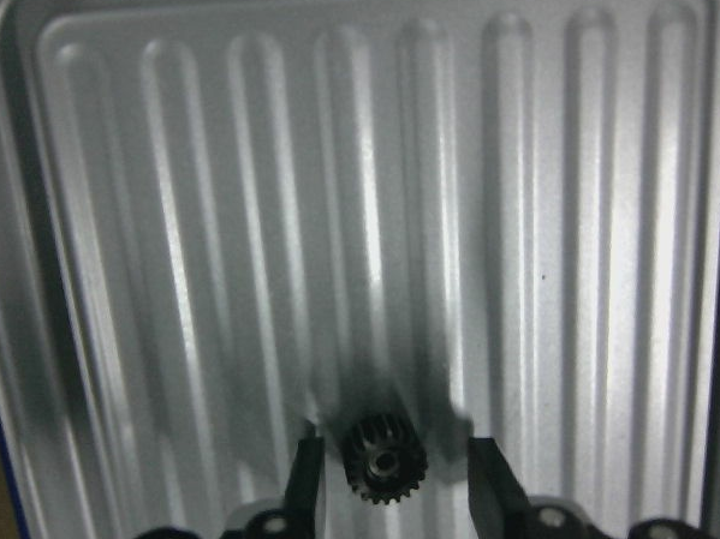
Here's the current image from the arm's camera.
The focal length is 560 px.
- Determine whether the surface at column 351, row 409 is located at a distance greater than 100 mm from the camera. Answer yes or no.
= yes
- what depth is the tray located at column 208, row 221 at
I need it in millimeters. No need to be exact. Just the number.
= 139
- Length of the straight line joining the surface at column 29, row 377 and the tray located at column 208, row 221 (millimeters)? No need to be exact. Just the number.
= 63
- What is the distance between the camera and the bearing gear located at column 380, row 460 (millimeters)? No need to be exact. Just the number.
= 148
